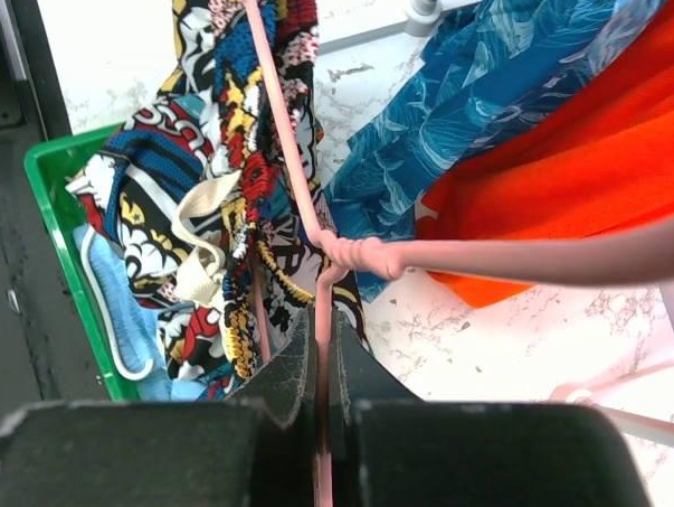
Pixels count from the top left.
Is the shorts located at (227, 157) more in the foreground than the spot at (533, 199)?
Yes
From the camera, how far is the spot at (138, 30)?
The depth is 50.4 centimetres.
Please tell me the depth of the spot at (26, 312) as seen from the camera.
Its depth is about 43.3 centimetres.
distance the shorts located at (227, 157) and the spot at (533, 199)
It comes to 22.1 centimetres.
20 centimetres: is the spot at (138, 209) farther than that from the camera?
Yes
